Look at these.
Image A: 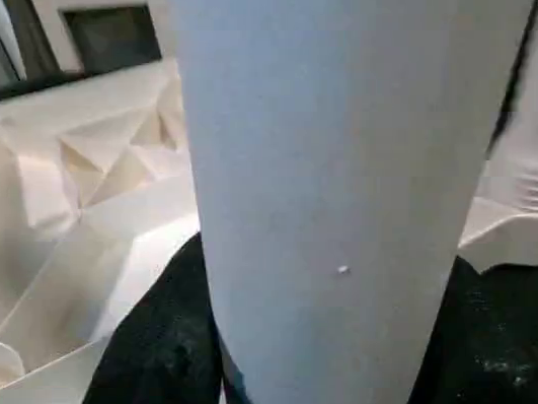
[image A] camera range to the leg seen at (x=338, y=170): 2.0 in
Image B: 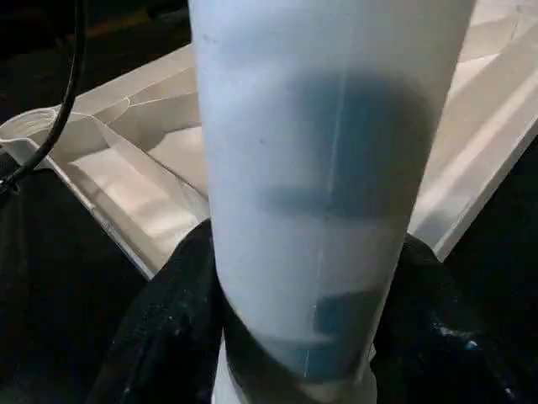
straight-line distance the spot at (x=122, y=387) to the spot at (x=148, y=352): 0.2 in
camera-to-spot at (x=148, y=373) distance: 2.0 in
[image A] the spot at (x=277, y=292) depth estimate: 2.4 in
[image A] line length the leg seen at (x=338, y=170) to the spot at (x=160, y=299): 1.7 in
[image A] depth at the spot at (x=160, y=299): 2.9 in
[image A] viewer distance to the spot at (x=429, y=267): 2.4 in
